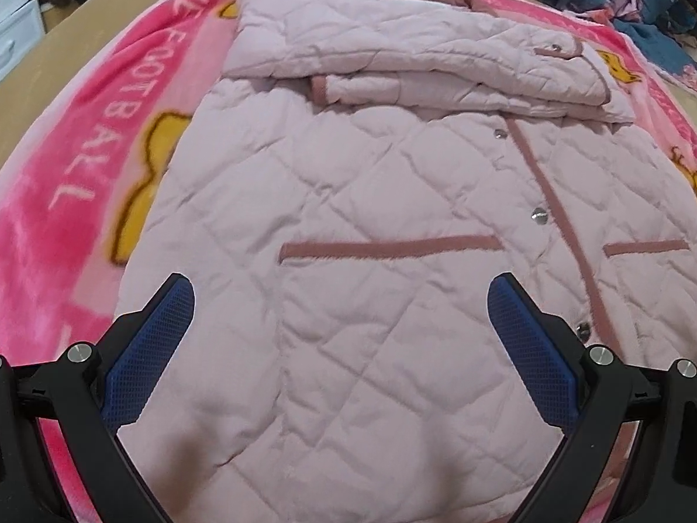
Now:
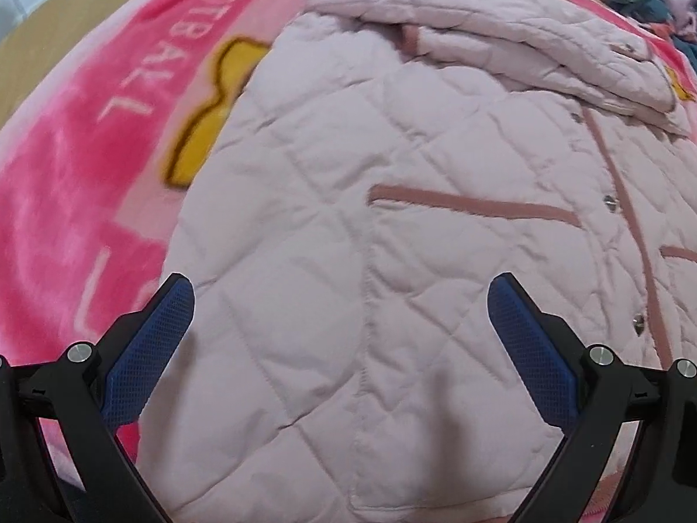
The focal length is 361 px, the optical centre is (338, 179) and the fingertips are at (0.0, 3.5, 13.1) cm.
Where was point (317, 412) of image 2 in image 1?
[248, 451]
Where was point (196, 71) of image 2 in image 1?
[129, 151]
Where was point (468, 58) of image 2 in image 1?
[378, 98]
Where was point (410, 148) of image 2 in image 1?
[318, 202]
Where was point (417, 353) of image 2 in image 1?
[328, 395]
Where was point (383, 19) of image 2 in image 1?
[292, 74]
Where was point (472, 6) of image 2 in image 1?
[376, 46]
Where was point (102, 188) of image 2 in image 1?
[58, 272]
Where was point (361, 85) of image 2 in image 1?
[272, 146]
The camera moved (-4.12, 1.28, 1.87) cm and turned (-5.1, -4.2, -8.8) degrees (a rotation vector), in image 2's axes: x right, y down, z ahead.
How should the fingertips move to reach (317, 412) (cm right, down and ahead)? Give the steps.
In image 1: (248, 451)
Lens distortion: too large to triangulate
Depth ≈ 12.0 cm
Right of the camera ≈ -0.8 cm
Down from the camera ≈ 9.2 cm
From the fingertips = (right, down, depth) − fingertips = (-0.8, 9.2, 12.0) − (0.0, 3.5, 13.1) = (-0.8, 5.7, -1.1) cm
Between the fingers? no
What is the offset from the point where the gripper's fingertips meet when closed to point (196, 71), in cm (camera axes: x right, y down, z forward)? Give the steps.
In image 1: (129, 151)
Lens distortion: too large to triangulate
Depth ≈ 27.5 cm
Right of the camera ≈ -11.8 cm
Down from the camera ≈ -9.0 cm
From the fingertips = (right, down, depth) − fingertips = (-11.8, -9.0, 27.5) − (0.0, 3.5, 13.1) = (-11.8, -12.5, 14.4) cm
Between the fingers? no
